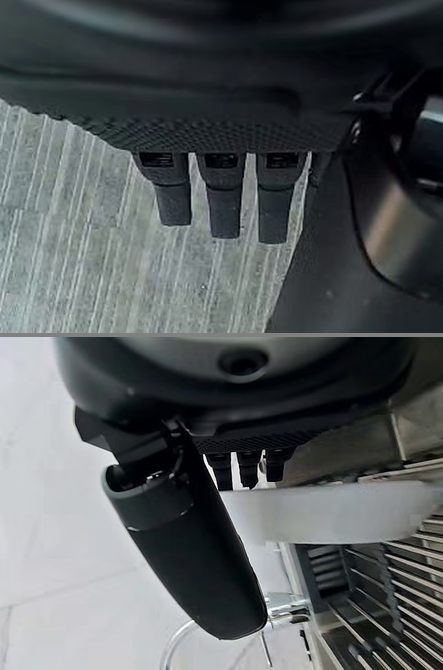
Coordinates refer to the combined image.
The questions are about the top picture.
Comparing the point at 96,159 with the point at 213,176, the nearer to the camera is the point at 213,176.
The point at 221,305 and the point at 381,252 are 22 inches apart.
The straight-line distance between the point at 32,239 and the point at 76,21 is 25 inches.
Depth-wise, of the point at 76,21 and the point at 221,305, the nearer is the point at 76,21.
